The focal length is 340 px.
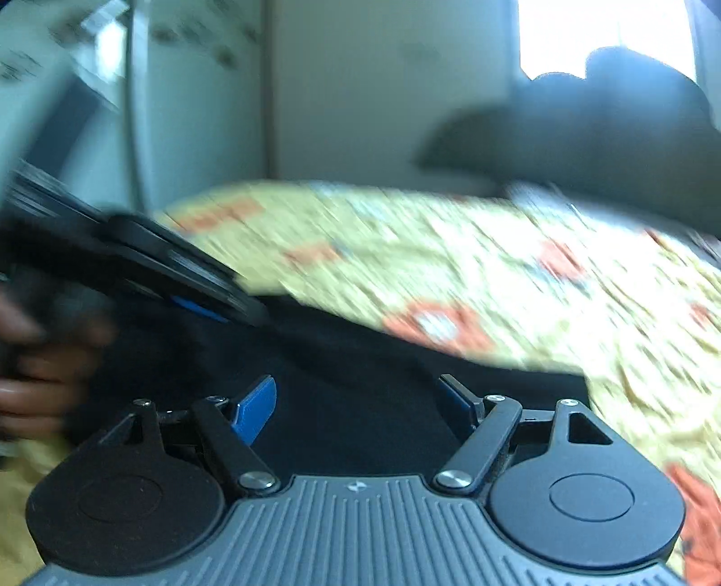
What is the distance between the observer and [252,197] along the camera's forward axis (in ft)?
2.61

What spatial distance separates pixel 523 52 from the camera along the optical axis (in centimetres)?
104.4

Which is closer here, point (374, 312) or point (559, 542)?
point (559, 542)

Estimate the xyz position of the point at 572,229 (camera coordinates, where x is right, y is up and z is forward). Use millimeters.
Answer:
(497, 167, 650)

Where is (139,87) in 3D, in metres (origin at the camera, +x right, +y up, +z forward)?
(-0.760, 0.752, 0.819)

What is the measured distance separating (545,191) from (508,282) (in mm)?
1055

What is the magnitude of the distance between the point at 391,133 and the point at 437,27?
1.857 ft

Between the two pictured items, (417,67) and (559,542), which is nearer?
(559,542)

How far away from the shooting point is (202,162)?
124.8 centimetres

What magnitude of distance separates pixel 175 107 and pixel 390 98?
35.99 inches

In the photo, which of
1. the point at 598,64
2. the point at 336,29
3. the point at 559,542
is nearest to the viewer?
the point at 559,542

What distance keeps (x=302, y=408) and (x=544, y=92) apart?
1.49 m

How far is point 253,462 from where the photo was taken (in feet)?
0.20

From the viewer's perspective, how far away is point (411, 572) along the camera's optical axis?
0.04 meters

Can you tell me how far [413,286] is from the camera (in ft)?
1.32

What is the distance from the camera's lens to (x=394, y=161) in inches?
56.50

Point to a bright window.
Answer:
[599, 35]

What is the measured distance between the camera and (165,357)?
0.769ft
